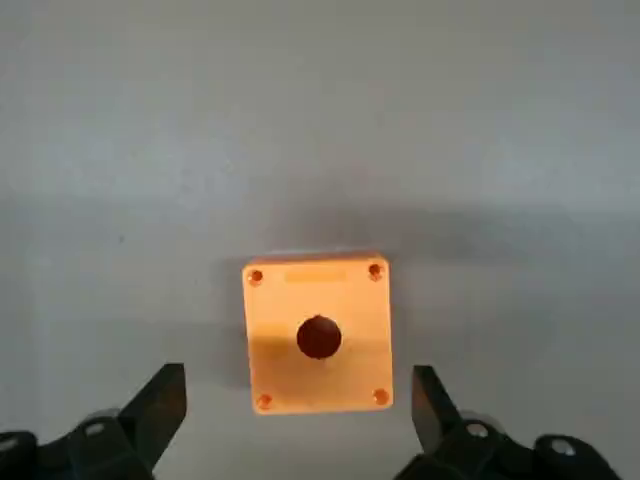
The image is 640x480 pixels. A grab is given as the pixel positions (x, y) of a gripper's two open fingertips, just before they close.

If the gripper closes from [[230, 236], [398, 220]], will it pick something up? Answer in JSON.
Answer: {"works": false, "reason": "slips"}

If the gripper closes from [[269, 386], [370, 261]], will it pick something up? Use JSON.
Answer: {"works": false, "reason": "too_narrow"}

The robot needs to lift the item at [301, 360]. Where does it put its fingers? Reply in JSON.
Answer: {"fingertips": [[237, 328], [400, 321]]}

